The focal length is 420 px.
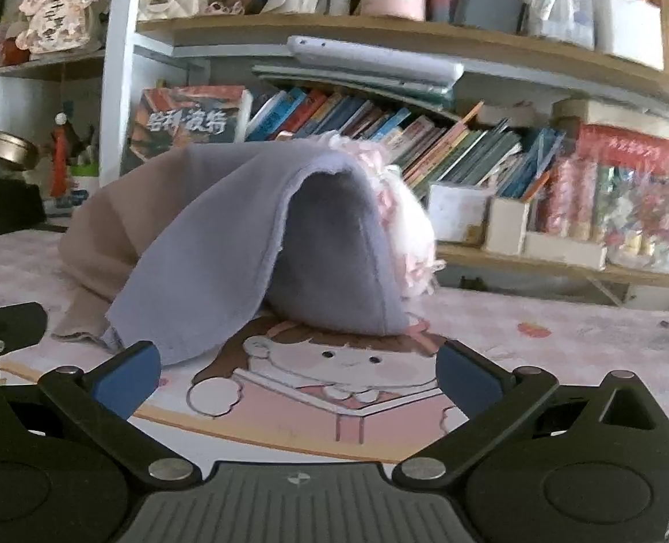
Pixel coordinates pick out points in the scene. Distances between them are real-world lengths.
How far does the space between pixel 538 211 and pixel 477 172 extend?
10.3 cm

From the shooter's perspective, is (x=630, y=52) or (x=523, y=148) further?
(x=523, y=148)

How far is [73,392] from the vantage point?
0.071 m

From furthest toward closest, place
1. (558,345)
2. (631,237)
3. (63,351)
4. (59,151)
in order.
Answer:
(59,151) > (631,237) > (558,345) > (63,351)

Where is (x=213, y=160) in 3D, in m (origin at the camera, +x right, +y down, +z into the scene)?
(-0.107, -0.098, 0.362)

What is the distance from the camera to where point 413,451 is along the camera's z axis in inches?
8.98

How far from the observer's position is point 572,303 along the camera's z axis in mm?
508

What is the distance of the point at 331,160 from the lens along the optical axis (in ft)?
0.914

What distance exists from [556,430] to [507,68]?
24.14 inches

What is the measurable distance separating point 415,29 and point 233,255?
0.376 m

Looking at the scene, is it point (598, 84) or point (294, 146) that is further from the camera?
point (598, 84)

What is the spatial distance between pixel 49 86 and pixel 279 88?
0.658 m

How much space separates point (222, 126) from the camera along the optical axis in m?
0.510

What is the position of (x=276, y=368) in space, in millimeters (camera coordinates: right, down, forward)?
(-41, 71, 306)

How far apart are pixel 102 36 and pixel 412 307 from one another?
623 millimetres

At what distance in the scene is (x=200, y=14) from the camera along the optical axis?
508 mm

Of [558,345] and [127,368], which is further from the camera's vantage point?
[558,345]

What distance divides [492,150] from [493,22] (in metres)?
0.183

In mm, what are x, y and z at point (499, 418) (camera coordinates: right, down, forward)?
(30, 27, 71)

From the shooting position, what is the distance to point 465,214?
1.871ft

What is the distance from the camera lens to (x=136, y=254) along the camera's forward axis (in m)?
0.373

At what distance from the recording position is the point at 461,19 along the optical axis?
0.452 meters

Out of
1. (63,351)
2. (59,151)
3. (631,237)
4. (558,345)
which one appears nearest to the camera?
(63,351)
